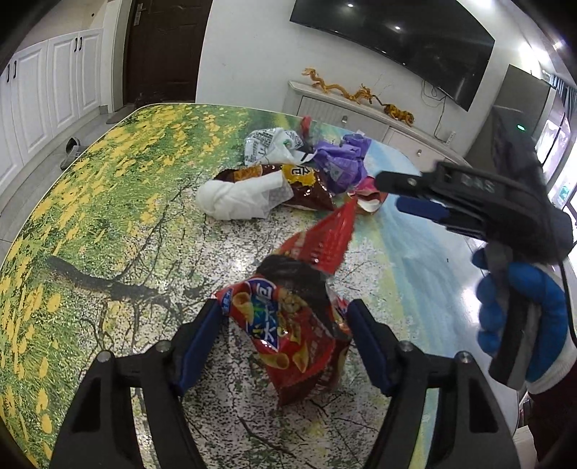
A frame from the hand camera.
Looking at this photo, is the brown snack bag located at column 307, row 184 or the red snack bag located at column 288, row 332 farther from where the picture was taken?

I'd go with the brown snack bag.

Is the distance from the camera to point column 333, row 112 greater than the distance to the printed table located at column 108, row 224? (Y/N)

Y

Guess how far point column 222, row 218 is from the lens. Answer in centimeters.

The depth is 16.1 centimeters.

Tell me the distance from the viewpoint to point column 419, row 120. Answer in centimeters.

Somewhere near 133.1 centimeters.

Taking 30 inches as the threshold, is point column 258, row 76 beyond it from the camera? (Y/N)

Y

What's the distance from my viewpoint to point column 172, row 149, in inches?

Close to 8.8 inches.

